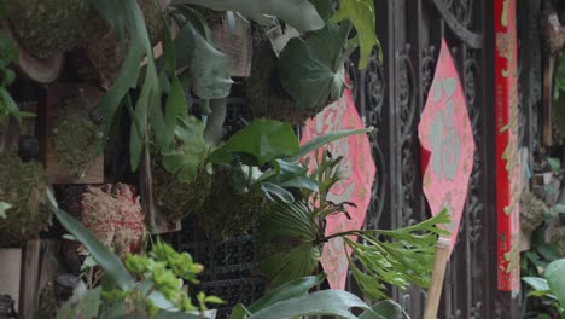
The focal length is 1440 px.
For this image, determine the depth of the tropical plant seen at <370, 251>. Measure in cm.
The tropical plant seen at <370, 251> sits about 278.0cm away.
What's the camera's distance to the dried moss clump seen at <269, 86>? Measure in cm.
279.8cm.
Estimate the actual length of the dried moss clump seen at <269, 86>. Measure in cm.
Approximately 18.8cm.
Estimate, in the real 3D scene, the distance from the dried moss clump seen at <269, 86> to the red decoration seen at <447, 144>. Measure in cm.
Approximately 123.2cm.
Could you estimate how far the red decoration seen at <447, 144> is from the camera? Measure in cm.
Somewhere near 393.1cm.
